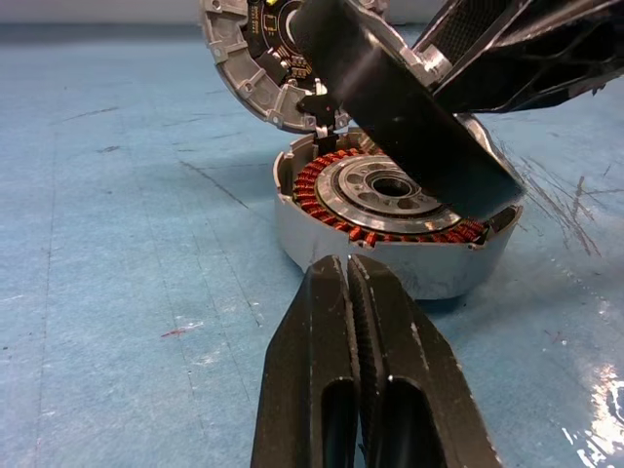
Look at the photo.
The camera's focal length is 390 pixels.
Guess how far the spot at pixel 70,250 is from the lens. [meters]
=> approximately 0.158 m
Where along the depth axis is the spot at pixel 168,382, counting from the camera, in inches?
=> approximately 4.4 in
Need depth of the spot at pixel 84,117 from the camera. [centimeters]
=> approximately 26.8 cm
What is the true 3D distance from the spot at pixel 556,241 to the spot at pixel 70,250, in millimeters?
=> approximately 218 mm
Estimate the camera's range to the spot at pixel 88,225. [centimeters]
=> approximately 17.1 cm
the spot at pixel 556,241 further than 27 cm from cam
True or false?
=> false
